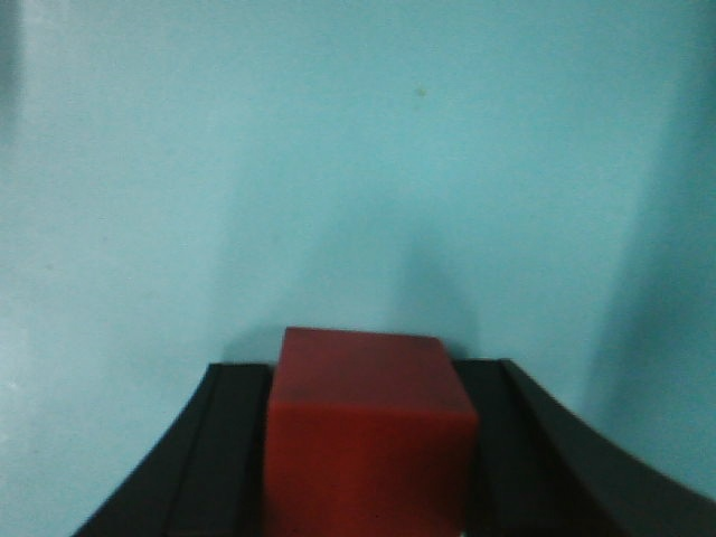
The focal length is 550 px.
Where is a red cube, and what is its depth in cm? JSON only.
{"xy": [363, 431], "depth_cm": 9.1}
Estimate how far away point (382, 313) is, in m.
0.132
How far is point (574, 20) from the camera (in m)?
0.126
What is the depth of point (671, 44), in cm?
12.8
